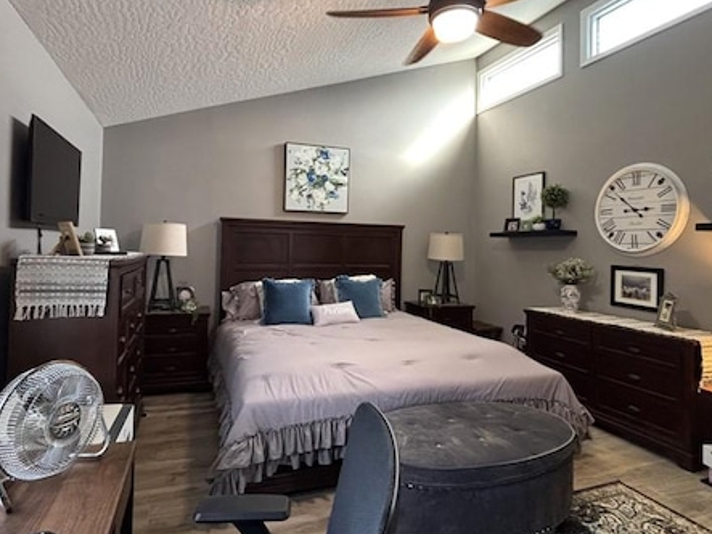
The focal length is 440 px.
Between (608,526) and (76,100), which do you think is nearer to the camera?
(608,526)

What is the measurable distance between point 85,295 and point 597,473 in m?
3.04

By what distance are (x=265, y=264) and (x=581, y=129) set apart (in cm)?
328

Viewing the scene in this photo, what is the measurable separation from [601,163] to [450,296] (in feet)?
7.06

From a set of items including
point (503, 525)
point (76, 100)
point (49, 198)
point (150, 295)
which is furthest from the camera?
point (150, 295)

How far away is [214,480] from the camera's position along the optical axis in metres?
2.32

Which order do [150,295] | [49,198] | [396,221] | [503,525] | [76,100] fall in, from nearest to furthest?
1. [503,525]
2. [49,198]
3. [76,100]
4. [150,295]
5. [396,221]

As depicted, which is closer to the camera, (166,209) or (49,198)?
(49,198)

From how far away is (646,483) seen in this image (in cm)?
271

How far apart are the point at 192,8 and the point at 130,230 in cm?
253

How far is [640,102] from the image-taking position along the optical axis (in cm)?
358

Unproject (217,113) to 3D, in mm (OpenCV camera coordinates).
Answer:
(-1427, -1581, 4392)

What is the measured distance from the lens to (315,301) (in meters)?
4.28

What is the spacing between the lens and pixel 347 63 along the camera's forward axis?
4034 millimetres

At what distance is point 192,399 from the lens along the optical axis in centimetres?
380

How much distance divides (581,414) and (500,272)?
2.47 meters

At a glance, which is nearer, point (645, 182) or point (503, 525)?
point (503, 525)

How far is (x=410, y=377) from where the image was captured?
2.59 meters

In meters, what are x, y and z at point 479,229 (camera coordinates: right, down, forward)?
(1.49, -0.48, 5.44)

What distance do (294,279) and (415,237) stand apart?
1564 mm

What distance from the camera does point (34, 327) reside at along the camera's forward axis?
2016 millimetres

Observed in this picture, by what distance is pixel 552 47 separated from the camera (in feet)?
14.6

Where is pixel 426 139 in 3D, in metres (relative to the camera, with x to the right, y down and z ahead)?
(0.83, -1.55, 5.27)
